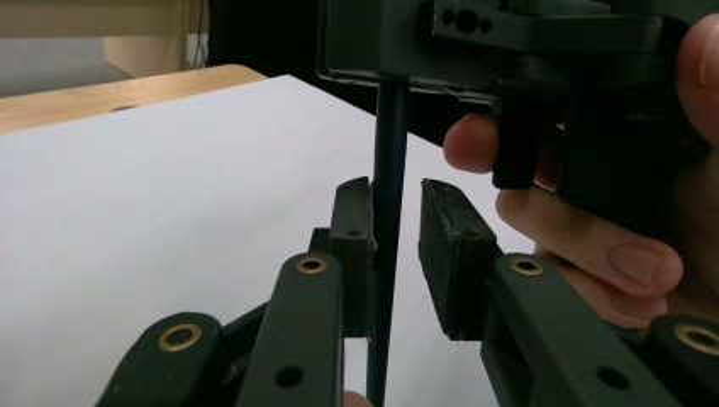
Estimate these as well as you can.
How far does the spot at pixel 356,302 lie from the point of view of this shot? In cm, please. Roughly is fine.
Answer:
Depth: 8 cm.
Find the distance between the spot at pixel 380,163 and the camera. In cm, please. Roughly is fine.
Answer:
9 cm, roughly.
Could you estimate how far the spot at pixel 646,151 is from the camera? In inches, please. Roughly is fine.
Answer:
Somewhere near 5 in.
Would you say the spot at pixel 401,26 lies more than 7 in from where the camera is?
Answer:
no
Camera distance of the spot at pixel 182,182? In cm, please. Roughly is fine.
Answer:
The spot at pixel 182,182 sits about 30 cm away.
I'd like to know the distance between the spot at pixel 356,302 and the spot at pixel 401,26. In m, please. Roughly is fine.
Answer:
0.06 m
